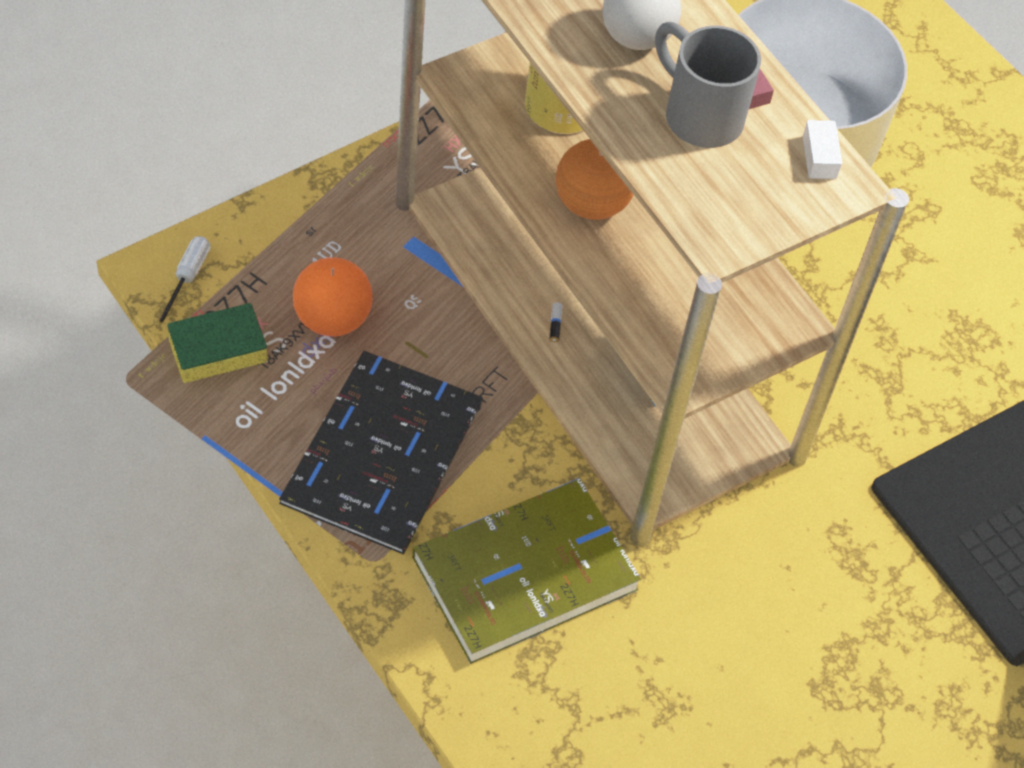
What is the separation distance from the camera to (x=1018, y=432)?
1.96 meters

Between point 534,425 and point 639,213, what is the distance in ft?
0.82

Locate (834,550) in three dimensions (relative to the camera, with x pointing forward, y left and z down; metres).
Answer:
(1.878, -0.314, 0.162)

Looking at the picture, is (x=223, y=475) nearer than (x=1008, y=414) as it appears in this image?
No

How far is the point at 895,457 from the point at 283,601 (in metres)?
0.90

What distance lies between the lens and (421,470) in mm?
1880

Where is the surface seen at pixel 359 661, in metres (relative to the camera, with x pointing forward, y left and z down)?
(2.448, 0.193, 0.352)

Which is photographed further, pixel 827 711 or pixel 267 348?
pixel 267 348

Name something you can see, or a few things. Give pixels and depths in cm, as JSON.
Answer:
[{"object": "sponge", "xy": [217, 342], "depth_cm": 192.0}]

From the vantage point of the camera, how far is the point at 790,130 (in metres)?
1.62

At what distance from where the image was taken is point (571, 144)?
186.1cm

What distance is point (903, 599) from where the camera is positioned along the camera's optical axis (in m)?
1.85

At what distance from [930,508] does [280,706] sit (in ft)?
2.98

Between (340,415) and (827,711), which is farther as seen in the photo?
(340,415)

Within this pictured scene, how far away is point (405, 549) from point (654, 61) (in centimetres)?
52.0

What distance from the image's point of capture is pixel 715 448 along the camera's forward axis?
6.306 ft

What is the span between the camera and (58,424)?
2606 mm

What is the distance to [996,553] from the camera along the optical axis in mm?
1875
